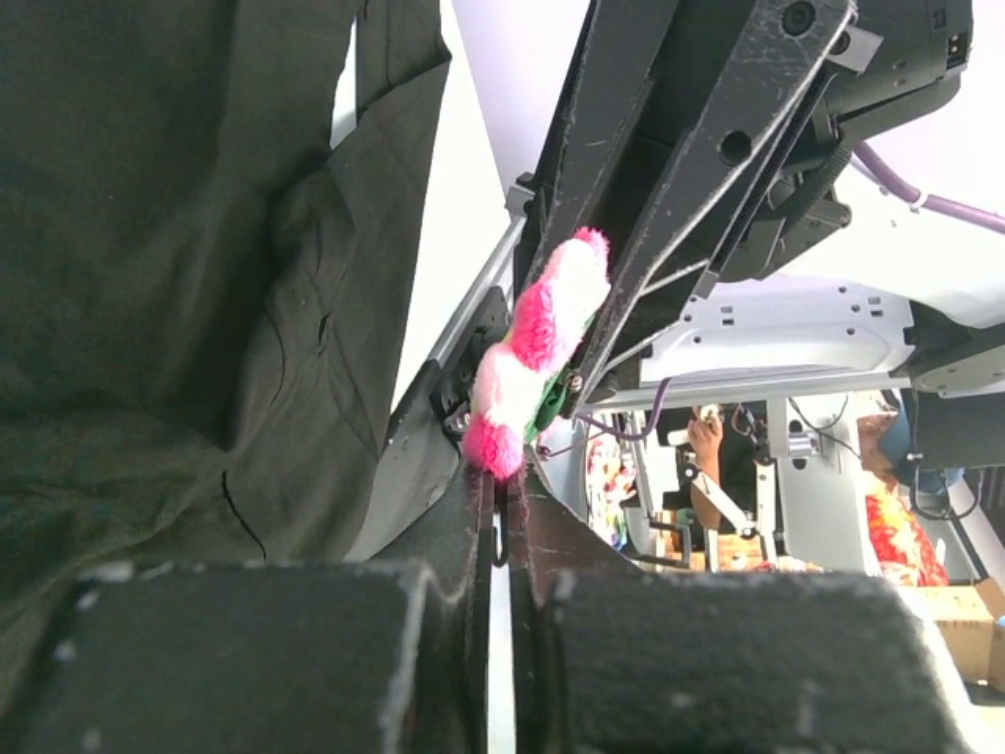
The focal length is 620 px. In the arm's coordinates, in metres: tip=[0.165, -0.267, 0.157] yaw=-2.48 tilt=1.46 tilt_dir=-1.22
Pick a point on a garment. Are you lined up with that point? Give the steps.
Garment: pixel (208, 267)
Where the gripper would land if it went straight down: (130, 489)
Offset right in the image ≈ 0.030 m
Offset up in the image ≈ 0.100 m
Image right, in the arm's axes = (cos(yaw), sin(yaw)) = (cos(-2.48), sin(-2.48)) = (-0.789, -0.614)
Image up, in the arm's axes = (-sin(yaw), cos(yaw)) = (0.614, -0.789)
Move = offset right × image right + offset up × image up = 0.030 × (-0.789, -0.614) + 0.100 × (0.614, -0.789) = (0.038, -0.097) m
Goal = tip + move = (0.165, -0.267) + (0.038, -0.097) = (0.203, -0.364) m
Distance to move = √(0.038² + (-0.097)²) = 0.104 m
Lined up (within 0.02 m)? 0.104 ≥ 0.02, so no
